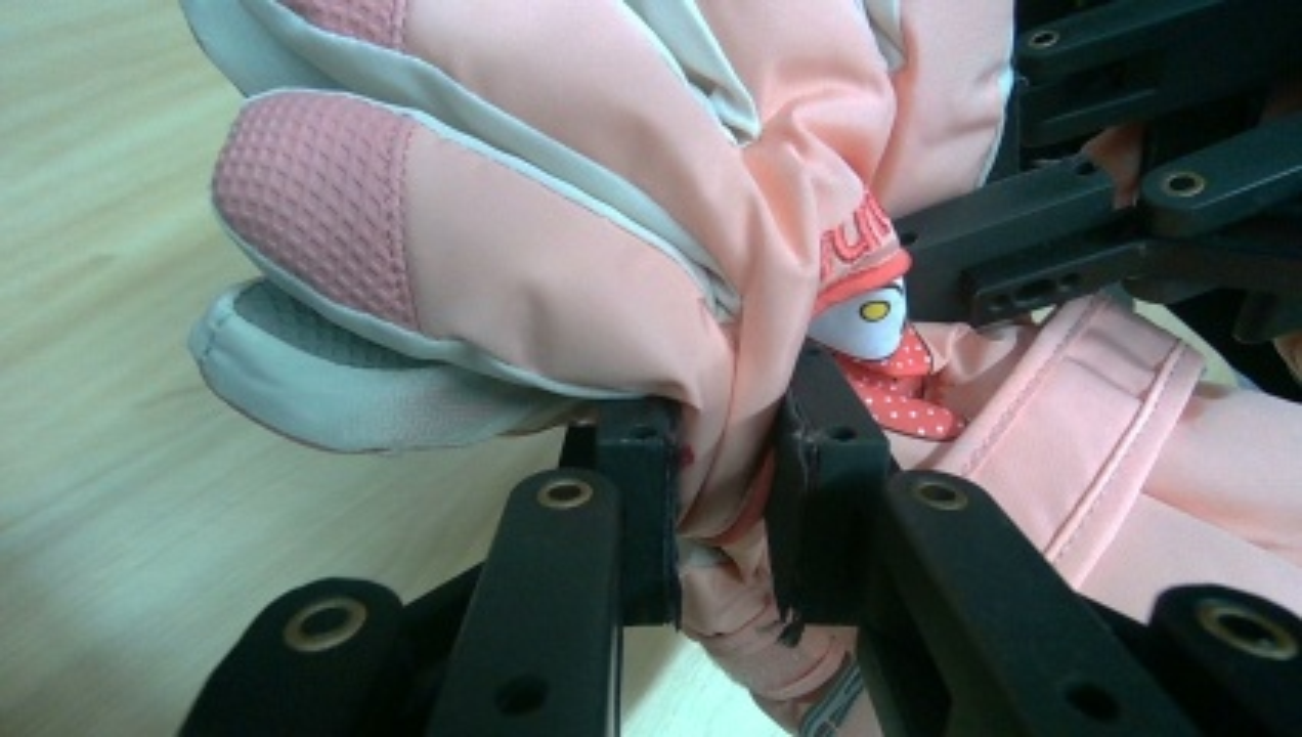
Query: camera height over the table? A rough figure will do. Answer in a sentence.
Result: It's 247 millimetres up.
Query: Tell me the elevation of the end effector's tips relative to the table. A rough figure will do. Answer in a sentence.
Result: The drop is 147 millimetres.
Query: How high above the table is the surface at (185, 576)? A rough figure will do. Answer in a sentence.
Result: It's 0 millimetres up.
